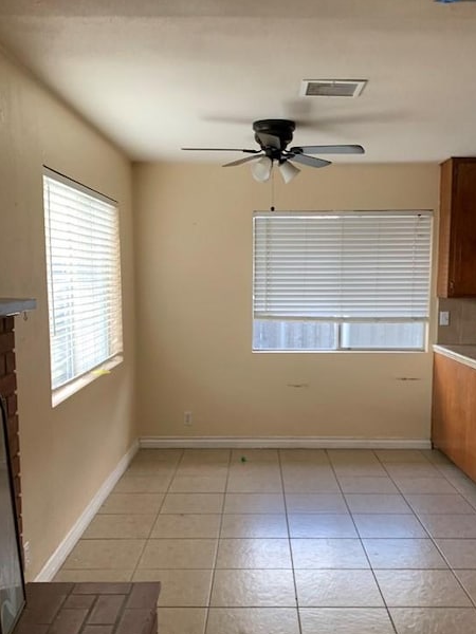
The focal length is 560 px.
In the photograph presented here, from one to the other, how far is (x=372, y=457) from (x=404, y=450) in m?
0.35

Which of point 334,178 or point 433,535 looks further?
point 334,178

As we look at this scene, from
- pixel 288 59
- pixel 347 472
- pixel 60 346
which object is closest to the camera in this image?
pixel 288 59

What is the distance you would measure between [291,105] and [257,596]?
2.54 m

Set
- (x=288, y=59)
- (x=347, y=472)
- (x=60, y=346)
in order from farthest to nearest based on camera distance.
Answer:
(x=347, y=472) → (x=60, y=346) → (x=288, y=59)

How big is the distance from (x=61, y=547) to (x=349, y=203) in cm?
347

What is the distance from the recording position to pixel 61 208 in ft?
10.4

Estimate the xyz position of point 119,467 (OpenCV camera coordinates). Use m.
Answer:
(-0.92, 1.17, 4.29)

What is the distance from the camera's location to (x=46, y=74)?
2.66m

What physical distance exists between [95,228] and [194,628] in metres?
2.54

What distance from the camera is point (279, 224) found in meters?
4.89

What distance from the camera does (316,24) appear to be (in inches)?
82.9

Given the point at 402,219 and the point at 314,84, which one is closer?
the point at 314,84

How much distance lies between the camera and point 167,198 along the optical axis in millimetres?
4876

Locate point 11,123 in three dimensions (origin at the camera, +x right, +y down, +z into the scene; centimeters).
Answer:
(-96, -82, 243)

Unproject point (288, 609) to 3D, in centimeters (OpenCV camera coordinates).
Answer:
(23, 135, 250)

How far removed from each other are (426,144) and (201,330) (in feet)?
7.68

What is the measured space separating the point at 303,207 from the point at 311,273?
0.57m

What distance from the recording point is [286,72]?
2.59 meters

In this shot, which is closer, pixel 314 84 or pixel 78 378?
pixel 314 84

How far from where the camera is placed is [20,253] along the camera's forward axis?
251 centimetres

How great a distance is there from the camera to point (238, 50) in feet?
7.69

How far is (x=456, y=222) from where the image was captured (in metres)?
4.56
